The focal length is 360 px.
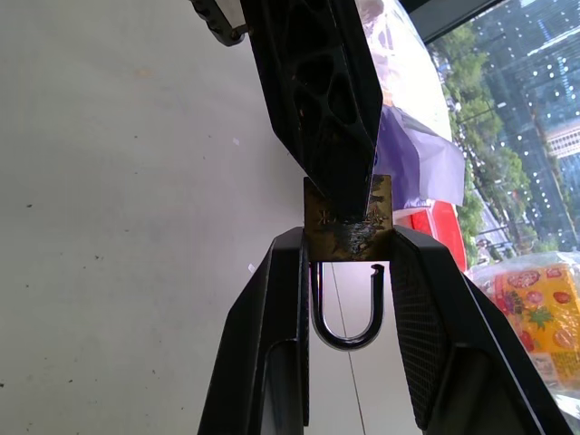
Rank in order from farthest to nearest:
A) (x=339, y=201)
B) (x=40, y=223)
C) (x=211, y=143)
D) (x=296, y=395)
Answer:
1. (x=211, y=143)
2. (x=40, y=223)
3. (x=339, y=201)
4. (x=296, y=395)

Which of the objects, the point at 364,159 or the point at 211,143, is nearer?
the point at 364,159

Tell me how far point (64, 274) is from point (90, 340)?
3.1 centimetres

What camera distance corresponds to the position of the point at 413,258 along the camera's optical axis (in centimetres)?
7.6

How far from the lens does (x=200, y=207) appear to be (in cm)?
23.2

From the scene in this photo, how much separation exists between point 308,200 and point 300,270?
1.17 inches

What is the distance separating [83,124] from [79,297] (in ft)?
0.30

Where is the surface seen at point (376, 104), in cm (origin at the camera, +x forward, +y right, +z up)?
(8.3, 2.1, 2.6)

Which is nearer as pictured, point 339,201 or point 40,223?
point 339,201

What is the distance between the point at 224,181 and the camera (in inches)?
10.11

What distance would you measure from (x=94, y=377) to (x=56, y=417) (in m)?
0.02

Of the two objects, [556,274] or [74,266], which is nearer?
[74,266]

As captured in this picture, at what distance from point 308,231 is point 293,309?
3.7cm

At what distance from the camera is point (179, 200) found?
0.22 metres

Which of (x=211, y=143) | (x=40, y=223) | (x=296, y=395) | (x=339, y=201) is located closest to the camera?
(x=296, y=395)

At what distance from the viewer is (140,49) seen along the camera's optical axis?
0.24m

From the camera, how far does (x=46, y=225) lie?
0.515ft

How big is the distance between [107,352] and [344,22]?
162mm

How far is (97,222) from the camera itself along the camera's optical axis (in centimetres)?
17.5

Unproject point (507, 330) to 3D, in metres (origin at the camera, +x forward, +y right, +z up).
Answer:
(0.064, 0.041, -0.021)

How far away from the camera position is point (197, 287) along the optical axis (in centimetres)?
20.9

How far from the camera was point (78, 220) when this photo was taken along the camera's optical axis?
0.17m

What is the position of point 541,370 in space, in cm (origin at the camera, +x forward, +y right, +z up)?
(34.5, 25.1, -14.9)
